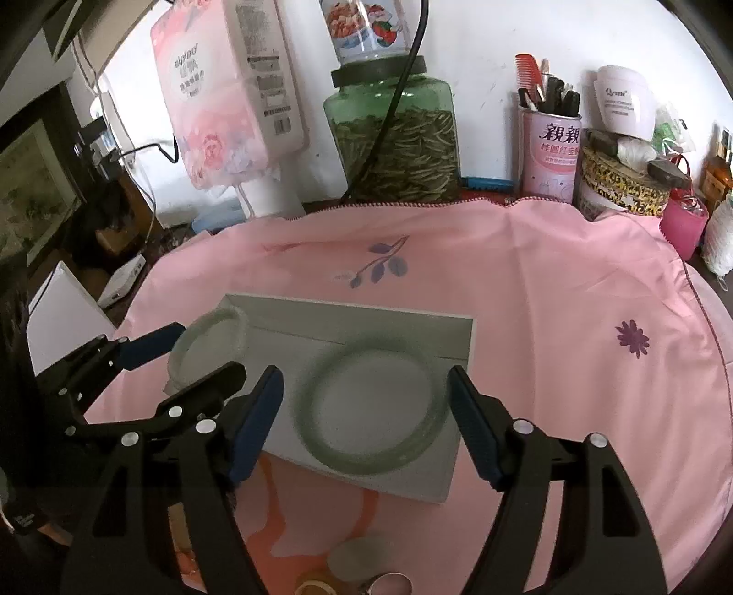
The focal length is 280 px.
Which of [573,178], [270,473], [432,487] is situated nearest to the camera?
[432,487]

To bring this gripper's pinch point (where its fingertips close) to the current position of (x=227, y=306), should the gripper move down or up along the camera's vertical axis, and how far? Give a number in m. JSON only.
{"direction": "up", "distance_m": 0.031}

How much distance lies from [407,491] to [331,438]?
0.06 meters

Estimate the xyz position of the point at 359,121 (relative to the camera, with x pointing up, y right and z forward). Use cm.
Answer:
(15.2, -0.4, 20.6)

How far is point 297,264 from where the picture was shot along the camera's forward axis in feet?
0.87

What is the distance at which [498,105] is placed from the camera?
0.22 m

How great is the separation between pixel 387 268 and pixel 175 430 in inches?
8.03

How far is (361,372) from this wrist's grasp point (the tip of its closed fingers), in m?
0.05

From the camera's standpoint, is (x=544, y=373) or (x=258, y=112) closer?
(x=544, y=373)

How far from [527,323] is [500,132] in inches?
8.43

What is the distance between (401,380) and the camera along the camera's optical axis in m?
0.17

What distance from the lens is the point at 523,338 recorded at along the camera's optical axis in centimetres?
17.0

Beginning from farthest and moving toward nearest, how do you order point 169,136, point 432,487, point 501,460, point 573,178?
point 169,136 > point 573,178 > point 432,487 > point 501,460

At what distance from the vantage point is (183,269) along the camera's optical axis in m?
0.32

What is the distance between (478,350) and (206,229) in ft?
1.40

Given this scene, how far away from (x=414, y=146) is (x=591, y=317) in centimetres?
19.6

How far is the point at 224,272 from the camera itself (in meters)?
0.30

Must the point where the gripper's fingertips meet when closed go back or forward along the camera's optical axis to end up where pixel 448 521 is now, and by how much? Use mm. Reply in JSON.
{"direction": "back", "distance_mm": 20}

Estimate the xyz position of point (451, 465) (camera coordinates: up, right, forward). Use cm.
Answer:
(-9.0, 4.7, 12.8)

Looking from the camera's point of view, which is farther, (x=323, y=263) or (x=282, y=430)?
(x=323, y=263)

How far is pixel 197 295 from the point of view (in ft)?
0.96

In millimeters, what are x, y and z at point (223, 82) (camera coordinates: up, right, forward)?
(203, -132, 180)

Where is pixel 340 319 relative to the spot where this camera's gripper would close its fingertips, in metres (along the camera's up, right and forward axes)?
(0.023, -0.016, 0.050)

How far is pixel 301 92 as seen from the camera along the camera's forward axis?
26.1cm

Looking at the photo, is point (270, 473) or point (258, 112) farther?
point (258, 112)

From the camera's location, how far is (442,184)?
231mm

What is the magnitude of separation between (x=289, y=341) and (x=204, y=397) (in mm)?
104
